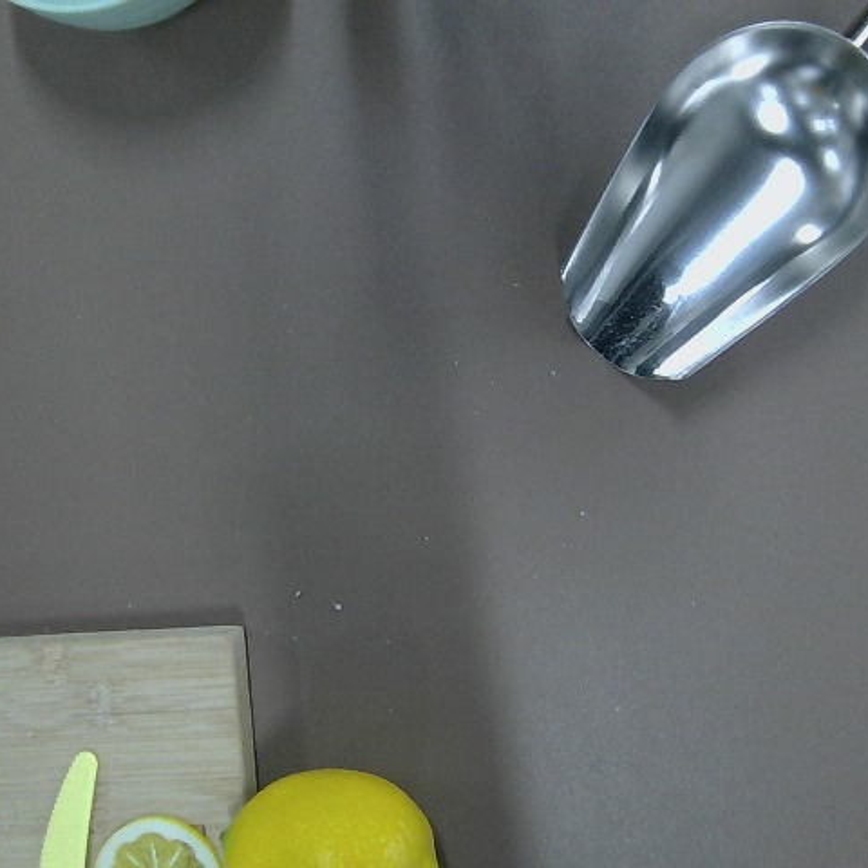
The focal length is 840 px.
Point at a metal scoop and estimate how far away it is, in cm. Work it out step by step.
Pixel: (738, 199)
Endpoints: (657, 105), (859, 243)
Span in pixels = sqrt((859 - 657)**2 + (243 - 105)**2) = 245 px
Actual span ~ 9.6 cm
Depth = focal length * actual span / span in pixels = 840 * 9.6 / 245 = 32.9 cm
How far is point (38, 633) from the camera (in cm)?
39.7
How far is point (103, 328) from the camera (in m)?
0.394
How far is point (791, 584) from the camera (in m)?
0.362
